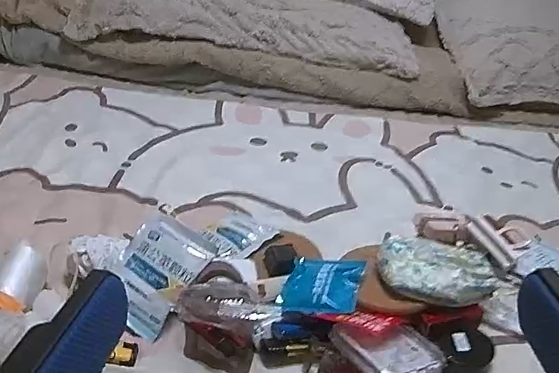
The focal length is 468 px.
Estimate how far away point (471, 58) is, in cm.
92.4
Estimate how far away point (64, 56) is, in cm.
75.4
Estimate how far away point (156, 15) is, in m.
0.774
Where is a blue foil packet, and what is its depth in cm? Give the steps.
Position in the image: (322, 284)
Endpoints: (283, 286), (359, 287)
Size in pixels = sqrt((359 - 283)^2 + (287 - 286)^2) = 76 px
True size ≈ 6.4 cm
Depth = focal length * true size / size in pixels = 468 * 6.4 / 76 = 39.4 cm
